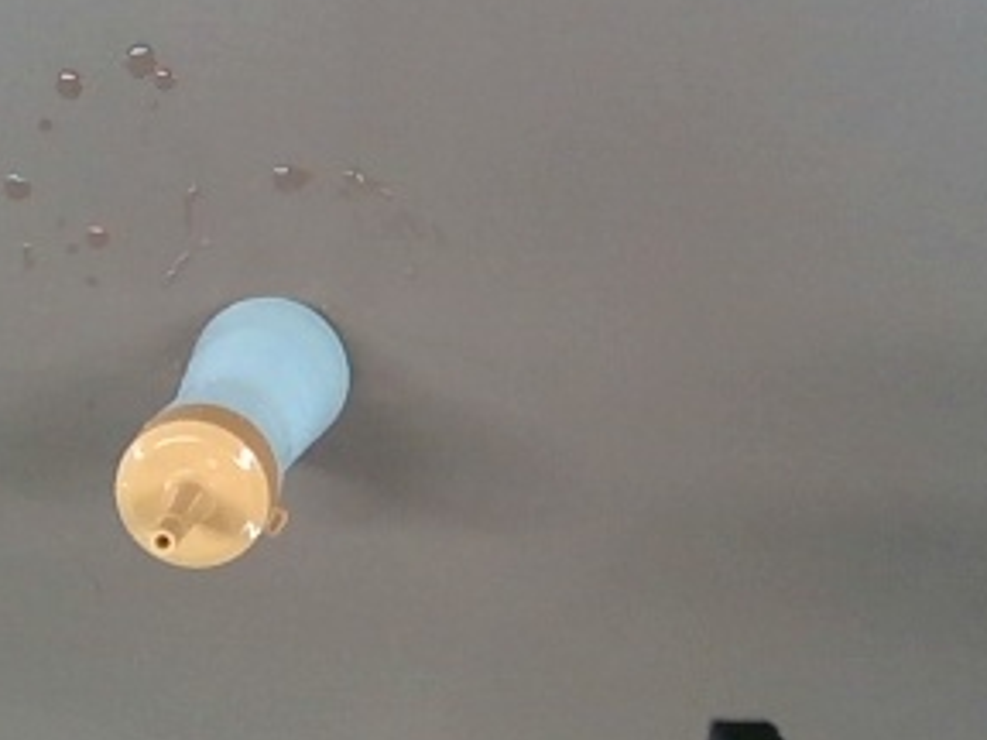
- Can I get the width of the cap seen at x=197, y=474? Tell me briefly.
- roughly 5.5cm
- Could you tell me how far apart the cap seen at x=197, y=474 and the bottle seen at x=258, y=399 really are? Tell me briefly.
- roughly 5.0cm
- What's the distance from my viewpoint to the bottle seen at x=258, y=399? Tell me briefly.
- Maybe 48.4cm.
